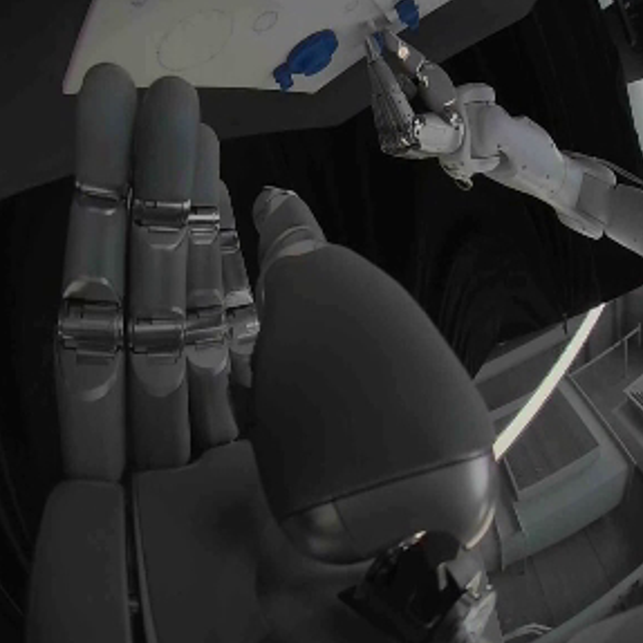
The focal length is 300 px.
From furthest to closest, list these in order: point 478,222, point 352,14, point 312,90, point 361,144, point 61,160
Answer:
point 478,222 → point 361,144 → point 312,90 → point 352,14 → point 61,160

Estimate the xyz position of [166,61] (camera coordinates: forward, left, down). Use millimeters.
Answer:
(166, 113, -152)

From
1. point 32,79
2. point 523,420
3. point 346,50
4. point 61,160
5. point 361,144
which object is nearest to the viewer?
point 32,79

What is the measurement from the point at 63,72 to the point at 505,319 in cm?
173.5

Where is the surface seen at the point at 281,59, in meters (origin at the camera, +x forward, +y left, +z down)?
(0.263, 0.038, -0.221)

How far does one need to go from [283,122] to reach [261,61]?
29.2 centimetres

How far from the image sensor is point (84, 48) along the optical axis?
10.6 centimetres

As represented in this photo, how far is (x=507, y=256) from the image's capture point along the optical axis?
1.270 meters

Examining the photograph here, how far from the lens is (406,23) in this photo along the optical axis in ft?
0.846

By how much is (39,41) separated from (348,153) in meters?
0.982

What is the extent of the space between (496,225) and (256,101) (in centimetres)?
121.4

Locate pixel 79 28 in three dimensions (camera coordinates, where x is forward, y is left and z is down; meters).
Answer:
(0.097, 0.136, -0.129)

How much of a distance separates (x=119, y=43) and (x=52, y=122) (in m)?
0.087

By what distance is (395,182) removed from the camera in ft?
3.368

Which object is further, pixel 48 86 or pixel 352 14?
pixel 352 14

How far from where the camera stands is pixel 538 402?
1453 mm

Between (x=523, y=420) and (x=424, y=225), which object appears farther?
(x=523, y=420)

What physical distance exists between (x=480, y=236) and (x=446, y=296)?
0.851 feet

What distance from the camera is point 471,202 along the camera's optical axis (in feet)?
3.708

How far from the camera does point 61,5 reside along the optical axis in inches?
3.01

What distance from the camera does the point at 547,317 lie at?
56.34 inches

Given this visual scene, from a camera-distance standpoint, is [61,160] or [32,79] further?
[61,160]

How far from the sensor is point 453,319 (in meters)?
1.332
